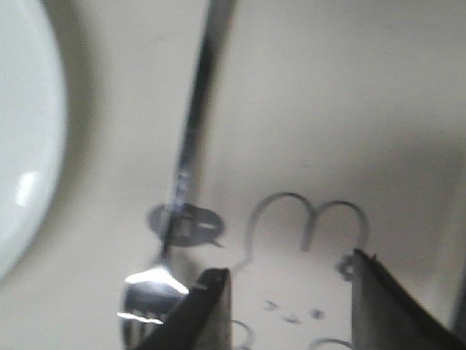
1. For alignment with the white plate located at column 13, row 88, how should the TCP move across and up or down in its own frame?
11.0 centimeters left, 3.0 centimeters up
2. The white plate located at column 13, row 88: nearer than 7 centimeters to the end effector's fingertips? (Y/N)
N
